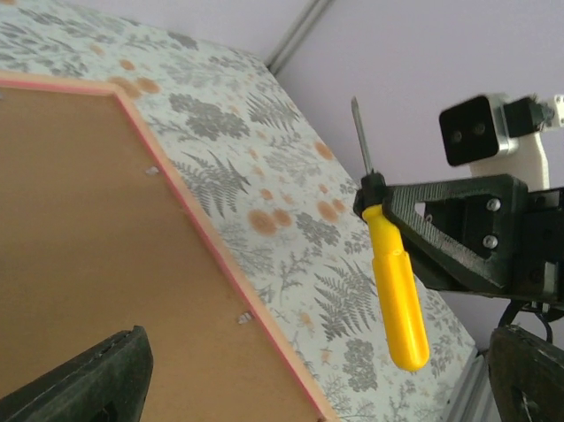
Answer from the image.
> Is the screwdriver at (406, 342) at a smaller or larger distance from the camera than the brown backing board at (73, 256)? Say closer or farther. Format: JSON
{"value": "closer"}
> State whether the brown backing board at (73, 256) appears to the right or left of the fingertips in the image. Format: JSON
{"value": "left"}
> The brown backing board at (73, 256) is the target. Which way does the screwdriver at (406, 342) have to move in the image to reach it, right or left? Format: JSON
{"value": "left"}
